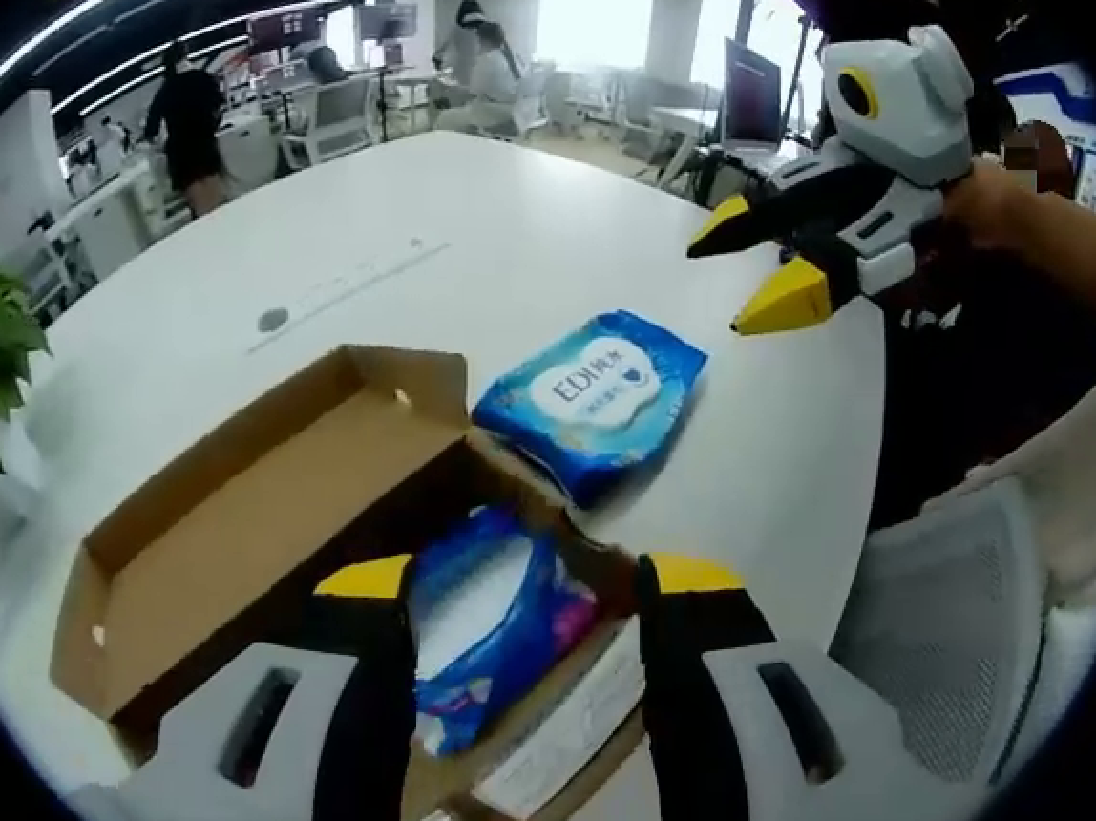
how wide would u say the blue soft pack at (589, 407) is
Measure in millimeters. Return JSON.
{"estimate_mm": 116}

I'd like the distance from the camera to the brown cardboard shoe box at (356, 461). Measure in millimeters. Return JSON.
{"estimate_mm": 211}

